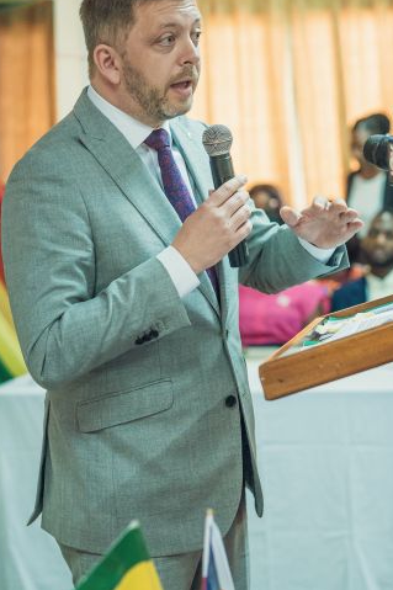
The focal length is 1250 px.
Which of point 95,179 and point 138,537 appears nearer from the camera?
point 138,537

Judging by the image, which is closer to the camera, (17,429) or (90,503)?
(90,503)

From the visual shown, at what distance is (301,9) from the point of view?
5.80 metres

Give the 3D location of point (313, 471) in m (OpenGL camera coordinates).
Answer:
(0.34, -0.51, -3.63)

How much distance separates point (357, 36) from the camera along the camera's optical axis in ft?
18.9

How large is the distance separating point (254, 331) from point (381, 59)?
73.9 inches

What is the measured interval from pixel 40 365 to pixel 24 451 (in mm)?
2044

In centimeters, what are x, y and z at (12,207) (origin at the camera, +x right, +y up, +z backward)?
(-28, 13, -191)

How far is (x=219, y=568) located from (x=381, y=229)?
3.35 meters

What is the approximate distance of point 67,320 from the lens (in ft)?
5.93

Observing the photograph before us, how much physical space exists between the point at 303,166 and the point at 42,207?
4.08 m

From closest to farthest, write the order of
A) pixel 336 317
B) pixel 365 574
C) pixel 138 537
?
pixel 138 537 → pixel 336 317 → pixel 365 574

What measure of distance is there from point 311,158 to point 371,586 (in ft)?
8.81

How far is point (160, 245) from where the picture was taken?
1940 mm

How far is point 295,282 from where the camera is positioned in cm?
212

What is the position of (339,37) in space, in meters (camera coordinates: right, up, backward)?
(0.66, 1.18, -5.77)

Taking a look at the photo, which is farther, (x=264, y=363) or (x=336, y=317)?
(x=336, y=317)

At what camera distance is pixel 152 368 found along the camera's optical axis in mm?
1935

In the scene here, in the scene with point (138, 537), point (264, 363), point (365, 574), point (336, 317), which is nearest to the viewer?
point (138, 537)

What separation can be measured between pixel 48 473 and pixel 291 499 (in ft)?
5.58

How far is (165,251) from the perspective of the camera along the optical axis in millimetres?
1836

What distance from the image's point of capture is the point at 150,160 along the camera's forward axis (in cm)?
203

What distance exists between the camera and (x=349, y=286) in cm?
468
